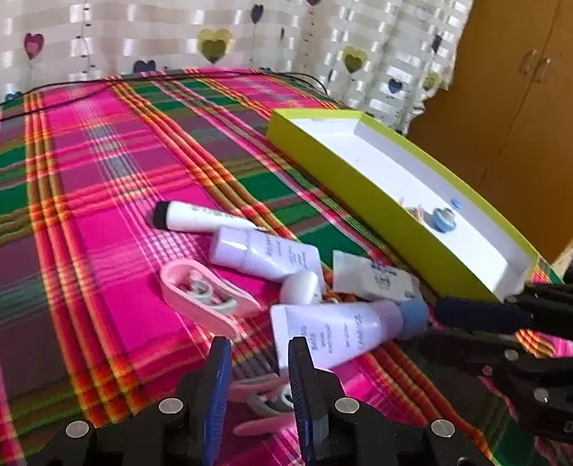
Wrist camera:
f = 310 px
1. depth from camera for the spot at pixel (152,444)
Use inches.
2.1 inches
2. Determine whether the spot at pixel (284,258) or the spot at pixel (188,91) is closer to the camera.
the spot at pixel (284,258)
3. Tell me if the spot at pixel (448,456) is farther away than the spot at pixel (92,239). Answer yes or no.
no
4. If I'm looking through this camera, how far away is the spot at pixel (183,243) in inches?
7.2 inches
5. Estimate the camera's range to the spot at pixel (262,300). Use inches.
6.6 inches
